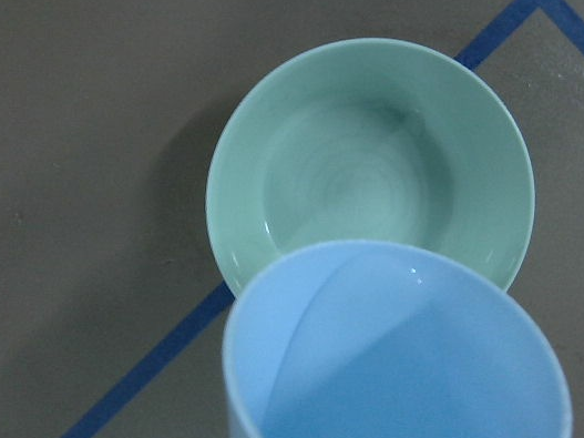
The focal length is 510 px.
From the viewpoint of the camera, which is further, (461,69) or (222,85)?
(222,85)

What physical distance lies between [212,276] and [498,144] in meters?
0.134

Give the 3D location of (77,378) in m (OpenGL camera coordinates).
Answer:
(-0.100, -0.074, -0.241)

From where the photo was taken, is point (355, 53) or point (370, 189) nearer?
point (355, 53)

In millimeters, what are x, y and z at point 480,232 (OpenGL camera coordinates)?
(77, -5, -207)

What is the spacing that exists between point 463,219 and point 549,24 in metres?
0.094

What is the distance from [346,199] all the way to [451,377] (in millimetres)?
101

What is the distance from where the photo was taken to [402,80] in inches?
7.86

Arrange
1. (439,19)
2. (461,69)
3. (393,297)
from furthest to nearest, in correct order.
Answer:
(439,19) > (461,69) > (393,297)

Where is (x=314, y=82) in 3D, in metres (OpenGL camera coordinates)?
(0.009, 0.054, -0.202)

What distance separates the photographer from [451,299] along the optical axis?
0.466 ft

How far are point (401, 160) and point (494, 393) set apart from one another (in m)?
0.116

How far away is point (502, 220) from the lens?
0.640 feet

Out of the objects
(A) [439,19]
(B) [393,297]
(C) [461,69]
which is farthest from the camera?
(A) [439,19]

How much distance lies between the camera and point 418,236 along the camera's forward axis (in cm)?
22.7

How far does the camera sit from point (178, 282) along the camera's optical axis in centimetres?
23.6

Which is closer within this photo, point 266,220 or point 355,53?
point 355,53

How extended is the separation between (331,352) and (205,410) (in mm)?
111

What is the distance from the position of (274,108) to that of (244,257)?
0.061 metres

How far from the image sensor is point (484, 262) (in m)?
0.200

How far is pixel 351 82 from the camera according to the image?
8.18 inches

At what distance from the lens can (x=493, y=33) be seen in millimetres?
222

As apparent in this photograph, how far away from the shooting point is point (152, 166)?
23.2 cm
